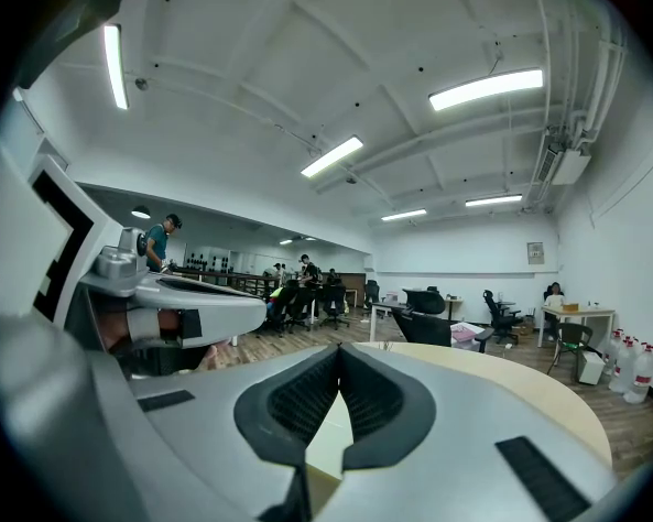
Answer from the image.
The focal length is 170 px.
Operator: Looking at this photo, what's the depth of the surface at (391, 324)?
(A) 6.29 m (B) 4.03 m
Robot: (B)
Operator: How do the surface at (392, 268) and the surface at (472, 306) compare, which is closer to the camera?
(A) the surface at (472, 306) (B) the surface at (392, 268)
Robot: (A)
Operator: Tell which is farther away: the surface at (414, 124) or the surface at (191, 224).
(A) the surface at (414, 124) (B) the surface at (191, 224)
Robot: (B)
